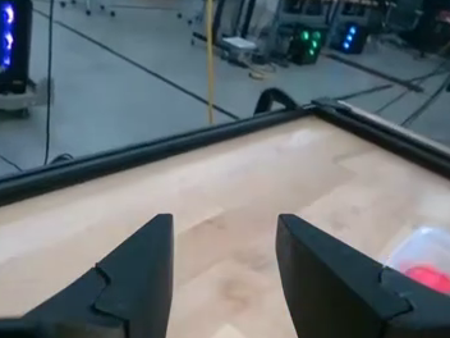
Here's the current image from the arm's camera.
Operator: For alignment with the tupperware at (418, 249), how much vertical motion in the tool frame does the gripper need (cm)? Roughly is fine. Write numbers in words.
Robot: Down sixteen centimetres
